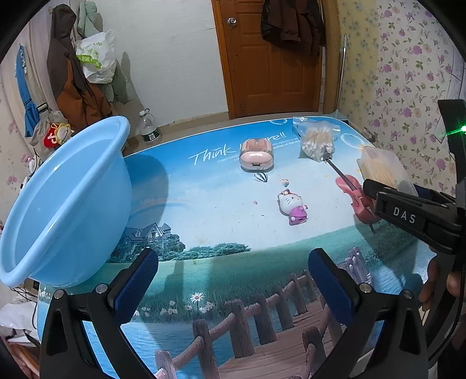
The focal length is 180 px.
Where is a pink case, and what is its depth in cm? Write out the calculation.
Pixel: (256, 157)
Edges: (240, 154), (273, 154)
Apparent size = 273 - 240 = 33 px
Actual size ≈ 3.9 cm
Depth = focal length * actual size / apparent size = 180 * 3.9 / 33 = 21.3 cm
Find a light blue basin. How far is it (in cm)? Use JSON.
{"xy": [93, 198], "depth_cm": 10.4}
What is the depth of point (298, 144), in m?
0.253
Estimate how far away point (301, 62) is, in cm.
115.3
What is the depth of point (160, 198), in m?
0.210
